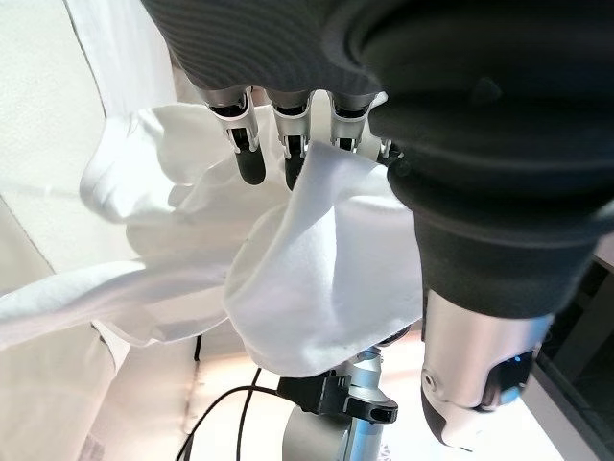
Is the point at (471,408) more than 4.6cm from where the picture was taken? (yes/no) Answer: yes
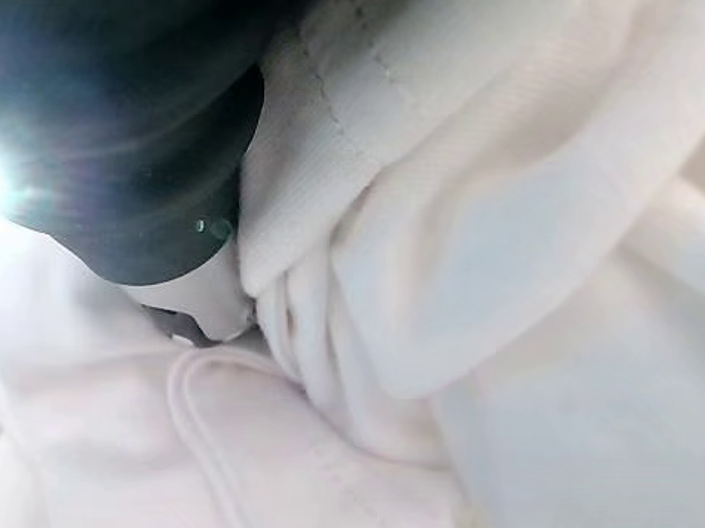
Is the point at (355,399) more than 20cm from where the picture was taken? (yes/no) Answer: no
